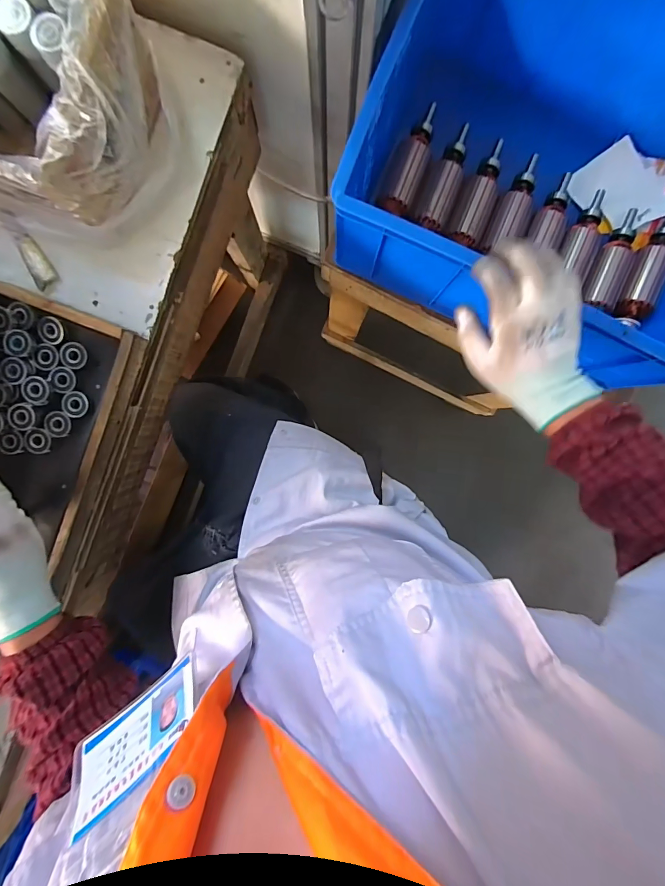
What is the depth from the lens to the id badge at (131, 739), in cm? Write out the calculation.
Opposite edges: (190, 655), (71, 844)
Real size across the view ≈ 13.2 cm
Apparent size = sqrt((190 - 71)^2 + (844 - 655)^2) = 223 px
Focal length ≈ 390 px
Depth = focal length * real size / apparent size = 390 * 13.2 / 223 = 23.1 cm
